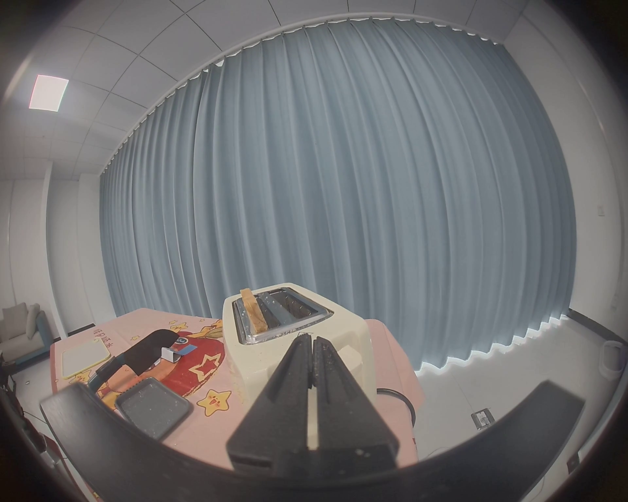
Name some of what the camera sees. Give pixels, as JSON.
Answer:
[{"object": "bread", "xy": [254, 310]}]

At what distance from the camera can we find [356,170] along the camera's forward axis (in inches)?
34.21

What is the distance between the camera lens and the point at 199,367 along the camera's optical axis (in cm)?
27.6

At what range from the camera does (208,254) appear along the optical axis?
1.084 metres

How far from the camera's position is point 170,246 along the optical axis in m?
1.199

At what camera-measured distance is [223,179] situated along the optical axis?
102.6cm

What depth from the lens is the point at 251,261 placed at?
3.363 feet

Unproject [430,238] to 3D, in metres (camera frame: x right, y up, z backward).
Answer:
(0.645, 0.070, -0.828)

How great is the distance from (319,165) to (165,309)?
1.980 meters

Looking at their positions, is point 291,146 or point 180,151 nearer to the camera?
point 291,146

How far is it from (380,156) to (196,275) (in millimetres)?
1464

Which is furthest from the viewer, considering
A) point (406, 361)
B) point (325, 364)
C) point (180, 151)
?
point (180, 151)

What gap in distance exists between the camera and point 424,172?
2.596 ft

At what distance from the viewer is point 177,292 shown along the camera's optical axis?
4.071 feet

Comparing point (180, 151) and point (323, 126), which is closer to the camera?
point (323, 126)

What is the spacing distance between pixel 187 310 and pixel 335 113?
73.98 inches

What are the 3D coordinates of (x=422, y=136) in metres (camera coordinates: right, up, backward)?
(0.627, 0.659, -0.761)

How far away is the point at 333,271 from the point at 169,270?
1462 mm
